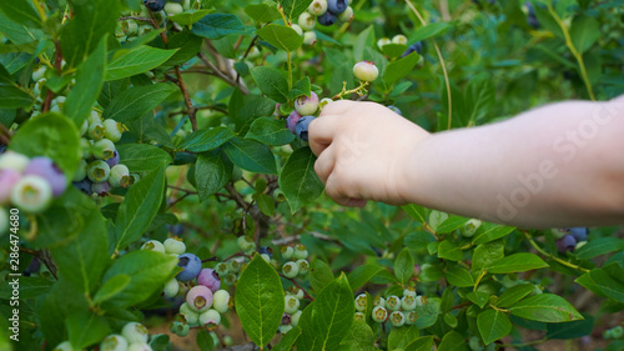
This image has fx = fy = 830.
Q: What's the actual width across the unripe green blueberry seen at [31, 194]? [centimetres] Tell me briefly.
A: The breadth of the unripe green blueberry seen at [31, 194] is about 1.3 cm.
Q: What's the physical length of the ripe blue blueberry seen at [48, 174]? [centimetres] Tell me briefly.
A: Tip to tip, the ripe blue blueberry seen at [48, 174] measures about 1.5 cm.
Q: What does the green leaf seen at [260, 301] measure across? [centimetres] Tell me briefly.
A: The true width of the green leaf seen at [260, 301] is 2.3 cm.
